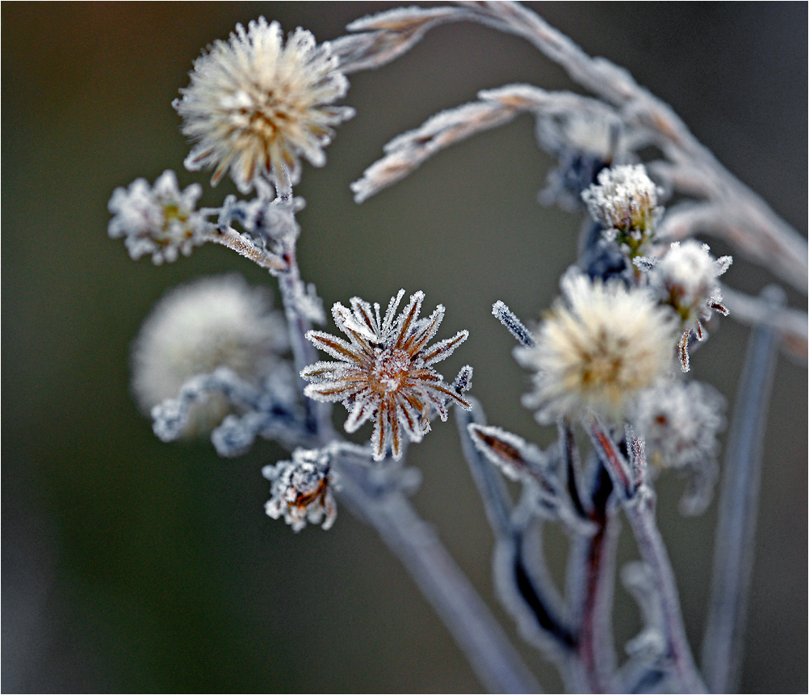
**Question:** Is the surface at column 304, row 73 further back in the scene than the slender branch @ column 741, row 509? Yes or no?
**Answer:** no

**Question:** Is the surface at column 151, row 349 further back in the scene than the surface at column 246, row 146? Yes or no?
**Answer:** yes

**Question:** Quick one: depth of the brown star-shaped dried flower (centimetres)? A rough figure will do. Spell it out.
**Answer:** eight centimetres

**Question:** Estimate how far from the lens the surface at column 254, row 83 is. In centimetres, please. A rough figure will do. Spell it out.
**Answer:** nine centimetres

